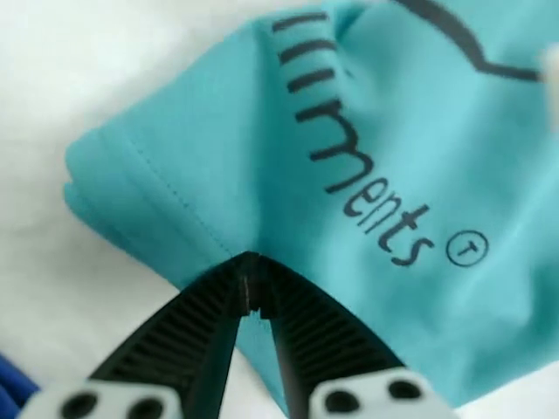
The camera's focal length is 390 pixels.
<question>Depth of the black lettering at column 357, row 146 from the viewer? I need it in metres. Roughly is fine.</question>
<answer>It's 0.11 m away.</answer>
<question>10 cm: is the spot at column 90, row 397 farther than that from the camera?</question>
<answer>No.</answer>
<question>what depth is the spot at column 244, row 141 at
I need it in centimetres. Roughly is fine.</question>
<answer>12 cm or so.</answer>
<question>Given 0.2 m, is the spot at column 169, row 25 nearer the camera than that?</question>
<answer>Yes.</answer>
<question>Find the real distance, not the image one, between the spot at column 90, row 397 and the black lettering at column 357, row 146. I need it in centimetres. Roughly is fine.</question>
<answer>Estimated: 9 cm.</answer>
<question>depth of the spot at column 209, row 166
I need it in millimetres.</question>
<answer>116 mm.</answer>
